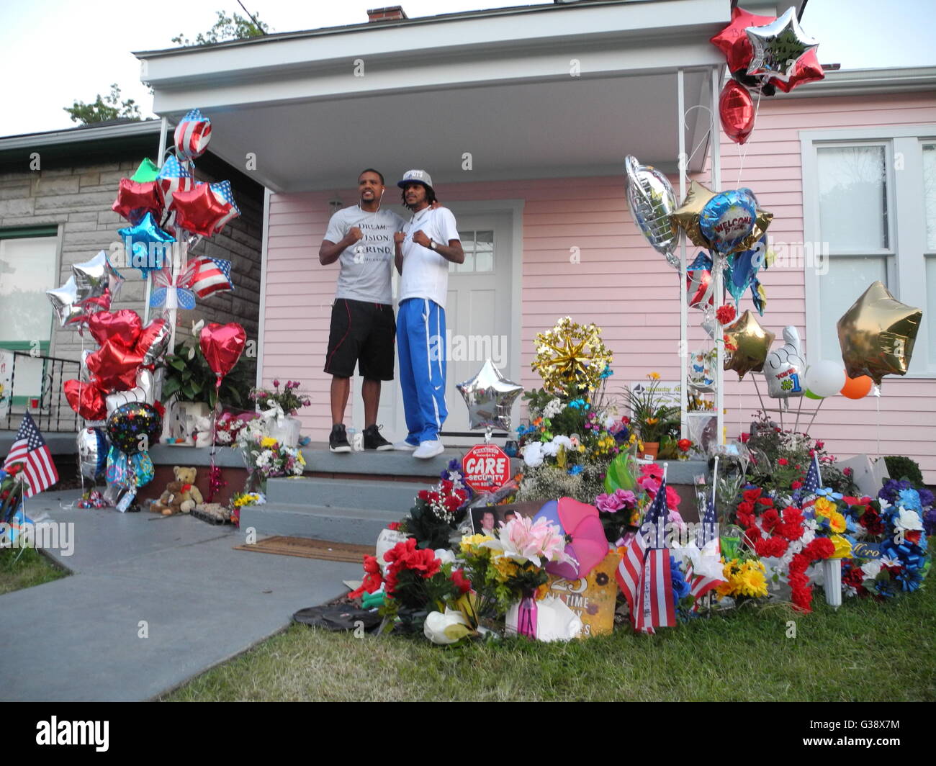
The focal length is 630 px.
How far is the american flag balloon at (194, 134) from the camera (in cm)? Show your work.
Endpoints: (192, 110), (192, 160)
Real span ≈ 39.5 cm
Apparent span = 160 - 110 = 50 px
Depth = focal length × real span / apparent span = 630 × 39.5 / 50 = 497.7 cm
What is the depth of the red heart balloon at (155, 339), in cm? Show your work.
Endpoints: (162, 318), (142, 366)
Real span ≈ 41.0 cm
Apparent span = √((162 - 142)² + (366 - 318)²) = 52 px
Depth = focal length × real span / apparent span = 630 × 41.0 / 52 = 496.7 cm
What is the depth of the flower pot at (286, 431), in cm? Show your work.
Endpoints: (268, 426), (301, 426)
Real span ≈ 25.1 cm
Apparent span = 301 - 268 = 33 px
Depth = focal length × real span / apparent span = 630 × 25.1 / 33 = 479.2 cm
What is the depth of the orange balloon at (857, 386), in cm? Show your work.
Endpoints: (841, 388), (873, 388)
Real span ≈ 21.6 cm
Apparent span = 873 - 841 = 32 px
Depth = focal length × real span / apparent span = 630 × 21.6 / 32 = 425.2 cm
